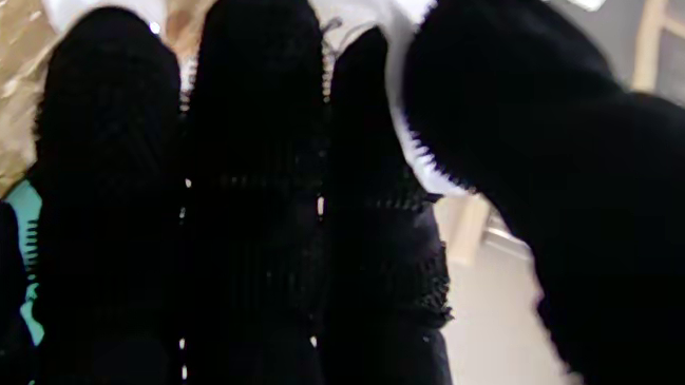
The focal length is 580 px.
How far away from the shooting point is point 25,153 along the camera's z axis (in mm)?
365

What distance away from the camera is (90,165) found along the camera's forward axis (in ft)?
0.267

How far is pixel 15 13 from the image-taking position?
27.8 cm

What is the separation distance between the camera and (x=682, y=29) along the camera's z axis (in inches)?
45.75

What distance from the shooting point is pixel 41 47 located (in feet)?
1.048
